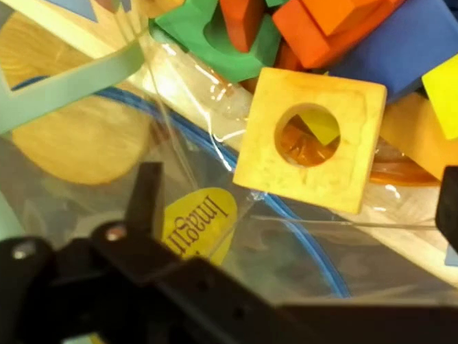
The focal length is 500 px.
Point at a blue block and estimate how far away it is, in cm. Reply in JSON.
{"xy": [418, 38], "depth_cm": 26.0}
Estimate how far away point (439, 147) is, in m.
0.290
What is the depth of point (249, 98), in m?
0.340
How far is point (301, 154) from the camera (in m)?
0.355
